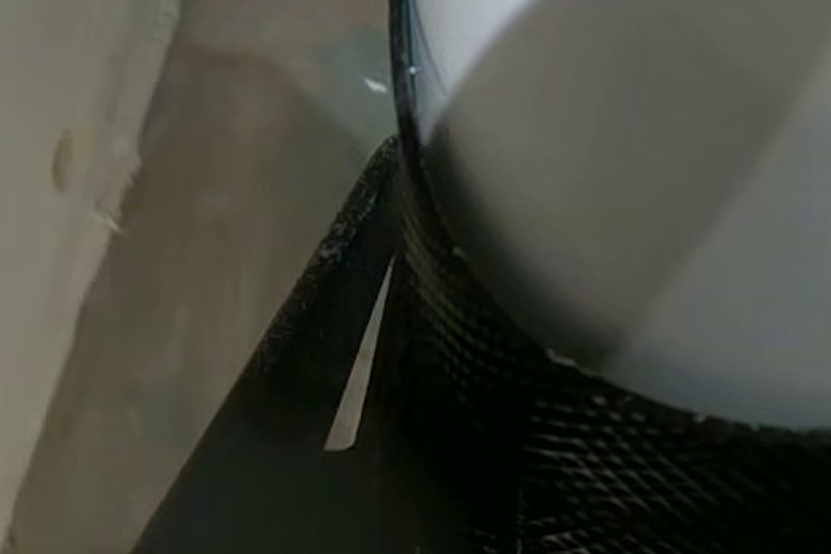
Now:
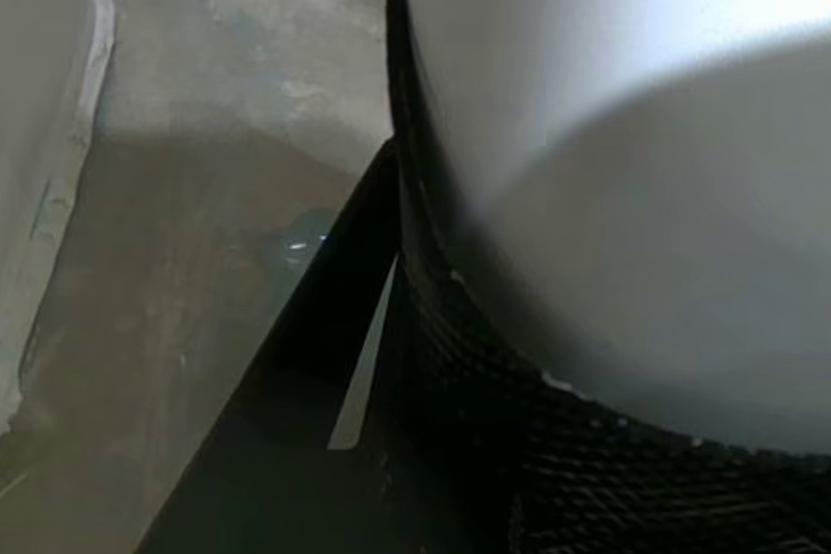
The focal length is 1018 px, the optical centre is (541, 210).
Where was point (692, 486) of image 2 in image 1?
on the gripper
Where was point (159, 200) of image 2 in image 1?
[242, 16]
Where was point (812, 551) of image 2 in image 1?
on the gripper
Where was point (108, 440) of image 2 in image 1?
[205, 194]
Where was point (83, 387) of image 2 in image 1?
[186, 154]
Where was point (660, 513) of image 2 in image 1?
on the gripper
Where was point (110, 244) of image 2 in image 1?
[205, 49]
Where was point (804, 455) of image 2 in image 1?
on the gripper
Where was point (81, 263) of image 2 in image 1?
[184, 62]
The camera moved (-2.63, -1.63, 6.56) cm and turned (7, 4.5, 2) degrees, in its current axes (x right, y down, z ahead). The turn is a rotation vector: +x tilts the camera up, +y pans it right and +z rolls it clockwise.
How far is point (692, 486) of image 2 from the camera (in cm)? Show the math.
In image 1: it moves with the camera, so can't triangulate
Depth by eye ≈ 7.0 cm
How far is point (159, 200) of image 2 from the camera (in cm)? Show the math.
In image 1: (242, 16)
Lens distortion: small
Corrected for the turn = (242, 16) rotated by (-7, -4.5, -2) degrees = (154, 151)
Shift in y = 151 − 200 = -49 px
Pixels from centre = 151 − 210 = -59 px
Depth = (focal length × move down − pixels from centre × move ahead) / shift = (1018 × (-1.63) − (-59) × 6.56) / (-49) = (-1659.34 − (-387.04)) / (-49) = -1272.3 / (-49) = 26.0 cm
